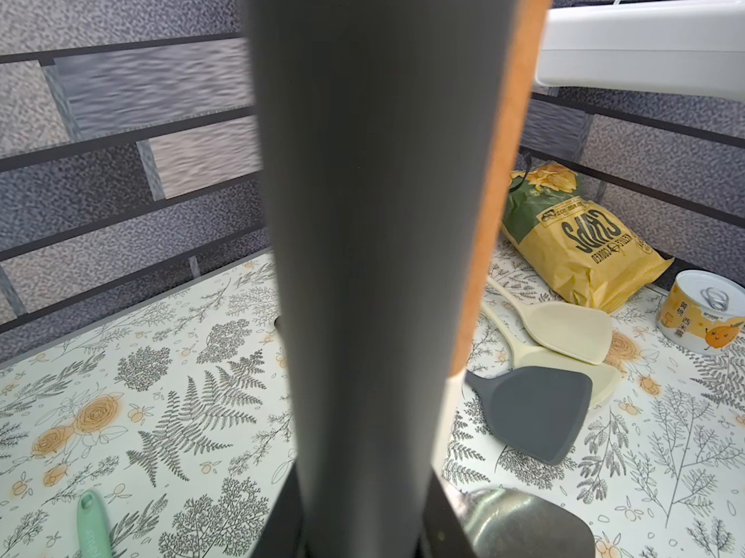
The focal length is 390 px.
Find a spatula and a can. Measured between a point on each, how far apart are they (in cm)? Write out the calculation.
Spatula: at (572, 329), depth ≈ 48.9 cm
Can: at (709, 307), depth ≈ 43.4 cm
Difference across the image ≈ 12.9 cm
Depth difference = 48.9 - 43.4 = 5.5 cm
Distance = √(difference across the image² + depth difference²) = √(12.9² + 5.5²) = 14.0 cm
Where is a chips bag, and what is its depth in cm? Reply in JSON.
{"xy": [594, 262], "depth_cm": 52.4}
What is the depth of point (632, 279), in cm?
55.2
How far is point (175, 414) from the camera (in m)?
0.398
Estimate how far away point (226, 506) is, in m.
0.329
